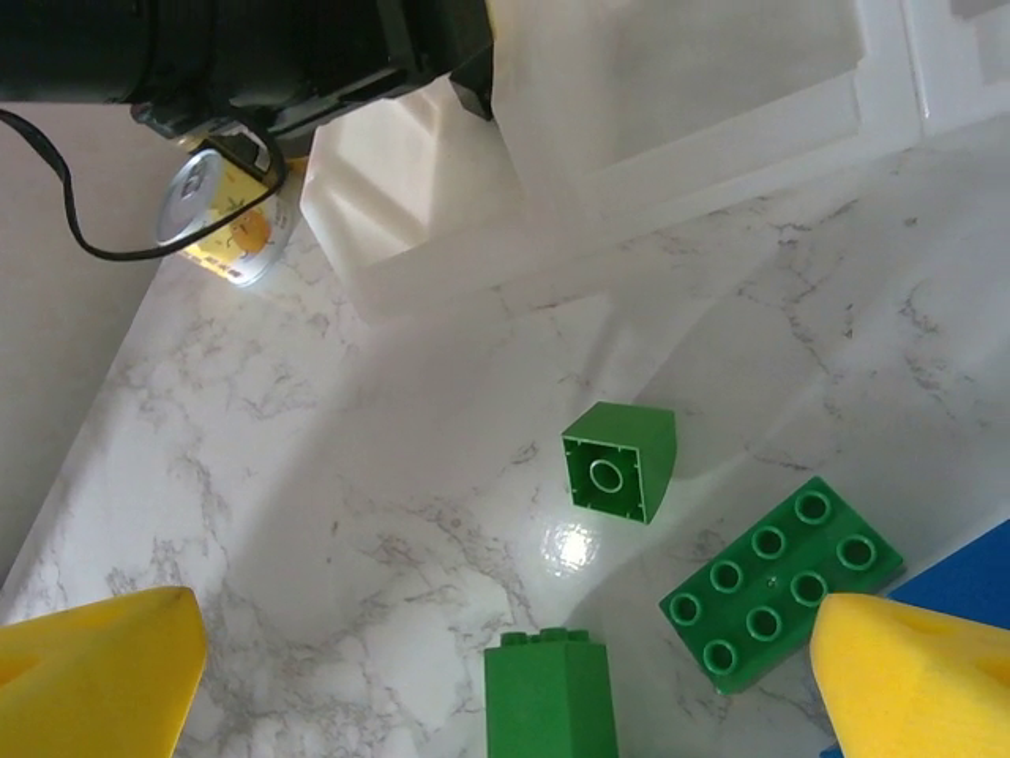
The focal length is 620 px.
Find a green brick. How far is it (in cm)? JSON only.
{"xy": [742, 615], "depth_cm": 18.0}
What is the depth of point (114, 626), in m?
0.076
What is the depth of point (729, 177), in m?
0.218
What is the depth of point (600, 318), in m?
0.272
